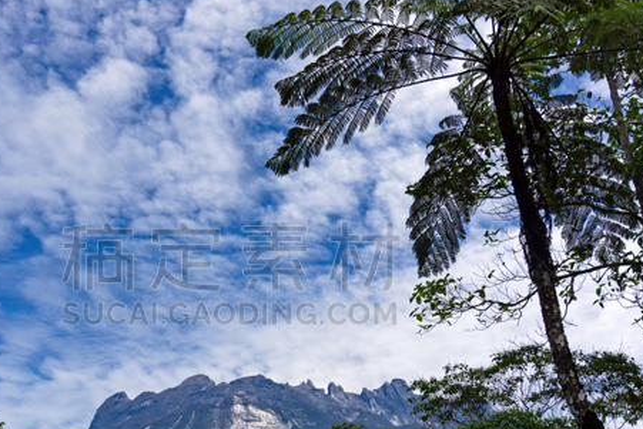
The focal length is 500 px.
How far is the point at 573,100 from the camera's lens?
317 inches

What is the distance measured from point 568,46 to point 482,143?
4.97 ft

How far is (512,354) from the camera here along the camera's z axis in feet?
33.2

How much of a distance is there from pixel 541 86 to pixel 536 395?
5.74 metres

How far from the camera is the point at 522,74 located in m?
6.91

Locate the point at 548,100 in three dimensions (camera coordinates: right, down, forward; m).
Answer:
(3.04, -1.51, 8.01)

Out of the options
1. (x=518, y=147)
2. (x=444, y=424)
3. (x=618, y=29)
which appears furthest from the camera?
(x=444, y=424)

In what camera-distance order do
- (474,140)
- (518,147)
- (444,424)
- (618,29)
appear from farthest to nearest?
(444,424), (474,140), (518,147), (618,29)

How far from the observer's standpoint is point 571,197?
313 inches

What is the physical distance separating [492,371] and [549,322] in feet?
19.5

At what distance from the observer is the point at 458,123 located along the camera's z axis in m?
7.78

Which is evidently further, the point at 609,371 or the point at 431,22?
the point at 609,371

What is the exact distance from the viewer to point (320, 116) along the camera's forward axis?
6.88 m

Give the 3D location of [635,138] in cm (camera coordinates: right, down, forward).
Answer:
(471, -106, 906)

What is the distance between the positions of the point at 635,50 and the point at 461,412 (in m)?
8.39

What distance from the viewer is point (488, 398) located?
11.2 meters

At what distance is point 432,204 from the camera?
7422 mm

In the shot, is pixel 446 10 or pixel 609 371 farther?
pixel 609 371

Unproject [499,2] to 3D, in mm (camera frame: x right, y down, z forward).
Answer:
(1423, -1744, 4873)

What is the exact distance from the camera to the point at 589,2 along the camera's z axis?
18.7 feet

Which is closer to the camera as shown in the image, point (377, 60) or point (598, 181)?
point (377, 60)

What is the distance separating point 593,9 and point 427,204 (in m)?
2.73

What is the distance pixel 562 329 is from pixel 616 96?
618cm
